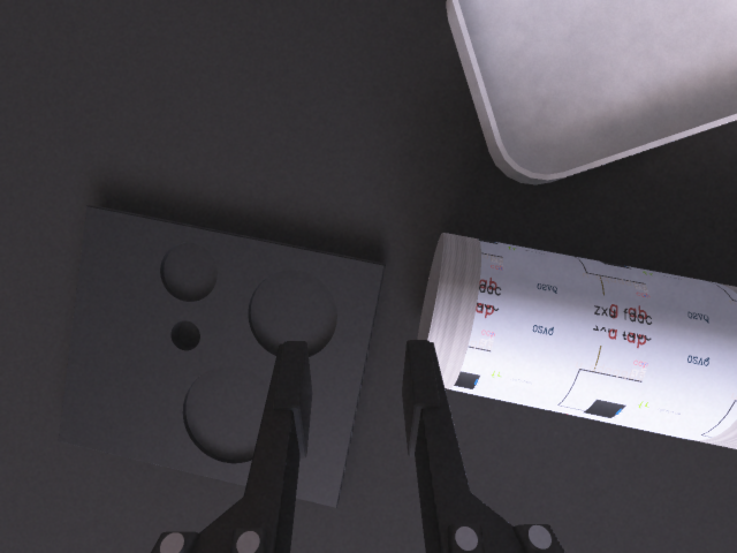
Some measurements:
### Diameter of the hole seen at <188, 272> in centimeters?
3.1 centimeters

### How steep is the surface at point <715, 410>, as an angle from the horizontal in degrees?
22°

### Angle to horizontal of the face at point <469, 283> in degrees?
29°

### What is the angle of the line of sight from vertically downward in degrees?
7°

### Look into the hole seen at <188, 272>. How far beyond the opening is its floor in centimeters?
0.3 centimeters

